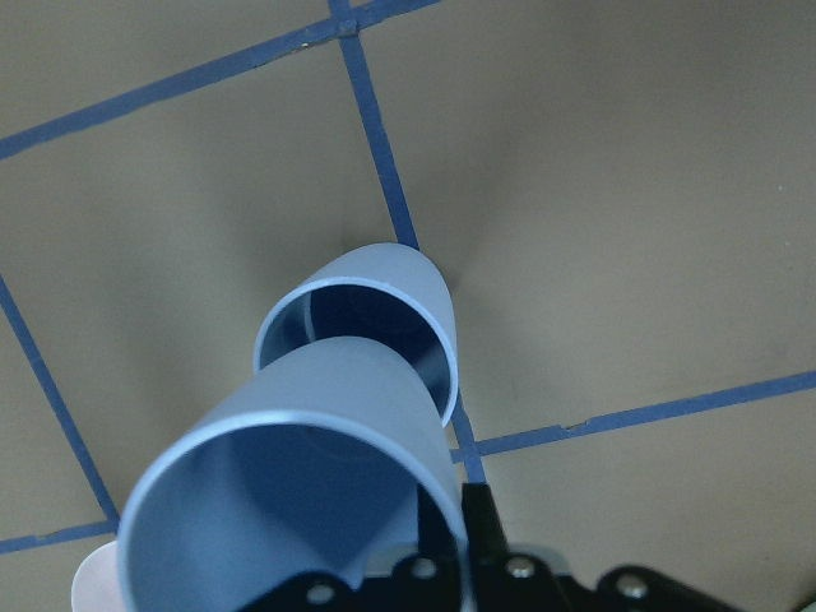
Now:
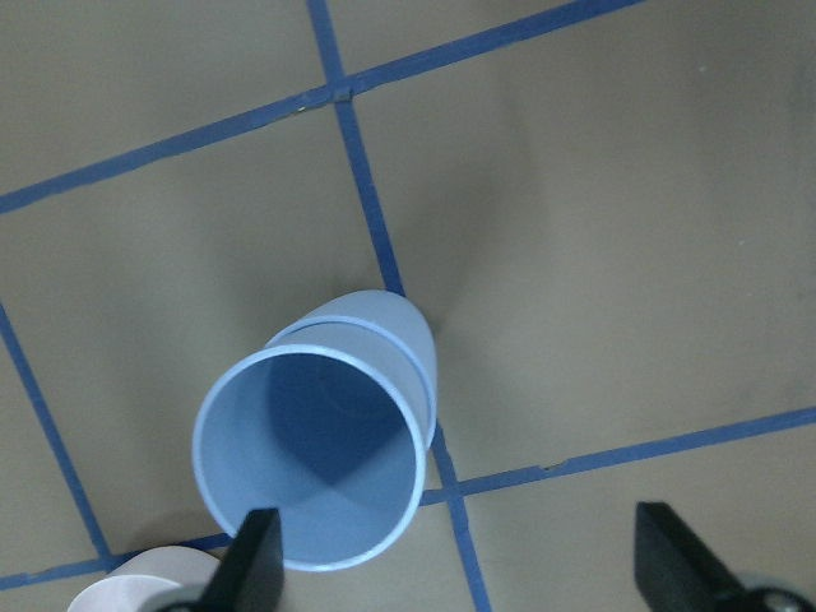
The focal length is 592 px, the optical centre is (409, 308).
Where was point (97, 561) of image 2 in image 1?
[105, 523]
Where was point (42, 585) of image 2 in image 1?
[52, 548]
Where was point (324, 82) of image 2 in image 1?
[328, 15]
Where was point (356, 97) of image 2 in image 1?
[363, 31]
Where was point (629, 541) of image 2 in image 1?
[652, 502]
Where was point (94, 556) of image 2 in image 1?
[102, 518]
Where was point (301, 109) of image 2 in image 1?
[304, 45]
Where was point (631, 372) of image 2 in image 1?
[660, 328]
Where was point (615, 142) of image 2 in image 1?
[649, 76]
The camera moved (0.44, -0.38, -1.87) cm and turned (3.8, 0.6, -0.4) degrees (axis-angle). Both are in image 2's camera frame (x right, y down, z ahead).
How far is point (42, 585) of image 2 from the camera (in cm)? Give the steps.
Same point in image 1: (52, 548)
Lens distortion: small
Corrected for the turn = (52, 548) rotated by (-3.8, -0.6, 0.4) degrees = (31, 594)
Shift in x = 31 - 42 = -11 px
Pixels from centre = 31 - 409 = -378 px
Depth = (focal length * move right - pixels from centre * move ahead) / shift = (592 * 0.44 - (-378) * (-1.87)) / (-11) = (260.48 - 706.86) / (-11) = -446.38 / (-11) = 40.6 cm
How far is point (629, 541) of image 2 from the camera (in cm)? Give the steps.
Same point in image 1: (652, 502)
Lens distortion: small
Corrected for the turn = (652, 502) rotated by (-3.8, -0.6, 0.4) degrees = (649, 547)
Shift in x = 649 - 629 = 20 px
Pixels from centre = 649 - 409 = 240 px
Depth = (focal length * move right - pixels from centre * move ahead) / shift = (592 * 0.44 - 240 * (-1.87)) / 20 = (260.48 - (-448.8)) / 20 = 709.28 / 20 = 35.5 cm
